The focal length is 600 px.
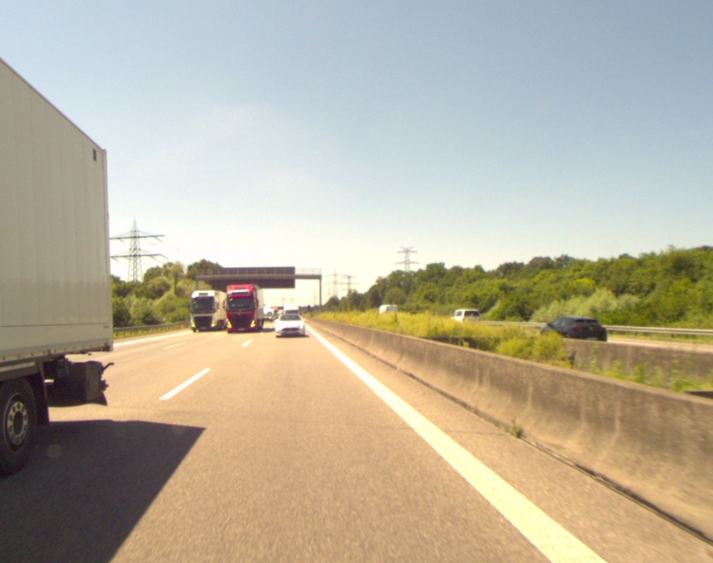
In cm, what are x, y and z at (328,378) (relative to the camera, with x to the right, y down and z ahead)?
(-80, 239, 1453)

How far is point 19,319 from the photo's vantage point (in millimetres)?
5558

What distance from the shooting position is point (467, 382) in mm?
9529

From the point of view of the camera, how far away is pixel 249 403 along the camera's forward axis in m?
10.6

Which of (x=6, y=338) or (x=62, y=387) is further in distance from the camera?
(x=62, y=387)

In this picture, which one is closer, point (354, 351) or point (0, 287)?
point (0, 287)

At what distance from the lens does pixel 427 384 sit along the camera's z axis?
1173 cm

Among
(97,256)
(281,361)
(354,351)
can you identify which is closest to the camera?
(97,256)

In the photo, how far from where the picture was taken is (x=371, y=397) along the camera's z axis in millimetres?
11222

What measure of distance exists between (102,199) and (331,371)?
28.6 ft

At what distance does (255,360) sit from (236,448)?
12909mm

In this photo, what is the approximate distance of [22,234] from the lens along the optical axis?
19.0ft

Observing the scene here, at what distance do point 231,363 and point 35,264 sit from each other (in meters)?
13.5

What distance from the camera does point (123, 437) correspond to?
775 cm

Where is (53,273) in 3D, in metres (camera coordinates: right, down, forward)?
(-3.49, -0.09, 6.48)

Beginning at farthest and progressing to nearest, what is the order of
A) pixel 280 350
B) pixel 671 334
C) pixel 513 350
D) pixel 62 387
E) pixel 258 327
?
pixel 258 327
pixel 671 334
pixel 280 350
pixel 513 350
pixel 62 387

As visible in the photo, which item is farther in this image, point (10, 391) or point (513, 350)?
point (513, 350)

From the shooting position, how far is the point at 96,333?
7.83 m

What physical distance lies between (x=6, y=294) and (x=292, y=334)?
30.8m

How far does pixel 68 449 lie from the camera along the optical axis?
7.12 meters

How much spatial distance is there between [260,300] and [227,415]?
39.6m

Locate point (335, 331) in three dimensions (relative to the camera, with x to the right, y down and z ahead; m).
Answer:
(-1.70, 3.28, 38.58)

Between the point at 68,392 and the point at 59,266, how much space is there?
1841 mm
